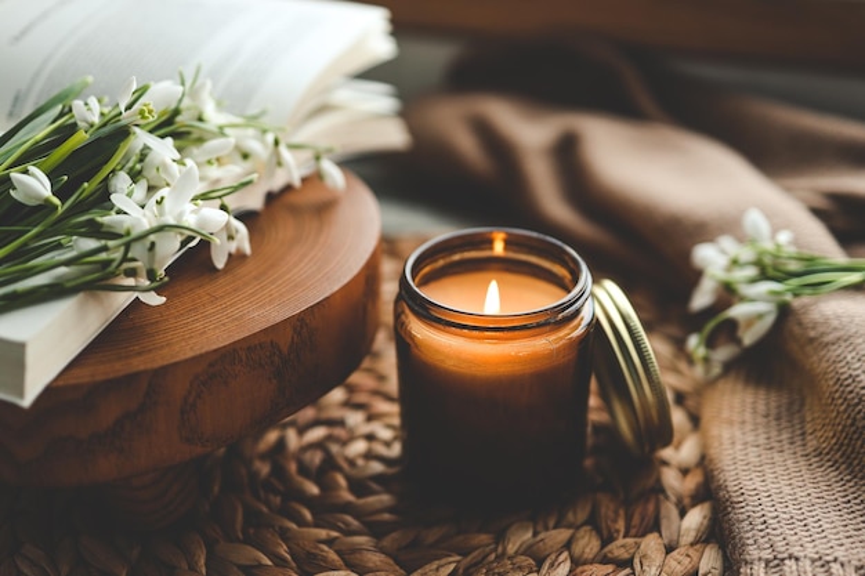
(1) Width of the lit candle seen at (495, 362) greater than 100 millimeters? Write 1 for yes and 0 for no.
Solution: 0
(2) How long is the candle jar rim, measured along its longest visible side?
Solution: roughly 70 millimeters
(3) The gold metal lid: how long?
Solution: roughly 67 millimeters
